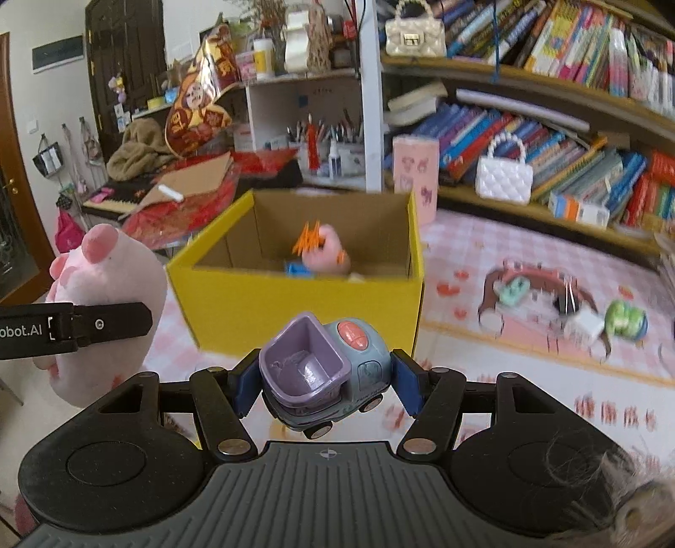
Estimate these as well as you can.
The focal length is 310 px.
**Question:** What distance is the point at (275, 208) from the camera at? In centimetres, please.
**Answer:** 44.9 cm

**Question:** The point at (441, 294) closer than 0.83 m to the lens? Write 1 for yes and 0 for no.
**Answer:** 1

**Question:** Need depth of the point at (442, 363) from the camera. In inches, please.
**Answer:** 12.2 in

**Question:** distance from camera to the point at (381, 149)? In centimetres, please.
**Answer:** 64.5 cm

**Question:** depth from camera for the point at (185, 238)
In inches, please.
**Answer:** 23.2 in

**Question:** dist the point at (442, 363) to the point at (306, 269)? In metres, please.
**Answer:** 0.211 m

